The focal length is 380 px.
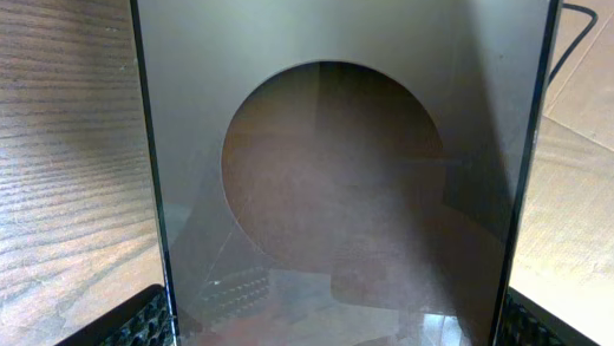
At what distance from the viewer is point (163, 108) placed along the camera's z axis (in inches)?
3.27

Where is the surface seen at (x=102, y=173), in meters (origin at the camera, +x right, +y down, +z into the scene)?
(-0.097, 0.000, 0.187)

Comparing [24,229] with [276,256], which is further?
[24,229]

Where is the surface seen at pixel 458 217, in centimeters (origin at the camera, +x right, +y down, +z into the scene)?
(3.5, 1.0, 8.5)

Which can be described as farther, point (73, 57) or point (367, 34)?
point (73, 57)

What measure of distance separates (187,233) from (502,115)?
2.98 inches

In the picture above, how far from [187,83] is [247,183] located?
25 mm

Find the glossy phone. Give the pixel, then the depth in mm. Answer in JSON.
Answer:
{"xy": [330, 171], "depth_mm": 84}

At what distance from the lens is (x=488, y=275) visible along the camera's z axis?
0.291 feet

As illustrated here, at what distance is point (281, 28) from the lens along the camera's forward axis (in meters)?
0.08

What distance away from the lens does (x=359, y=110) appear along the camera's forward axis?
0.263 feet

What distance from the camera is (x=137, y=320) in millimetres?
84

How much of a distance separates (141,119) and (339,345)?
14.3 centimetres

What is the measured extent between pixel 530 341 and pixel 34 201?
7.36 inches

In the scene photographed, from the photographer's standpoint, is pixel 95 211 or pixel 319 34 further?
pixel 95 211

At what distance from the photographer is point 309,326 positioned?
0.316 ft

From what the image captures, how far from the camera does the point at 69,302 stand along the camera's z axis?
22.2cm

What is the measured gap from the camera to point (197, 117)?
0.08m
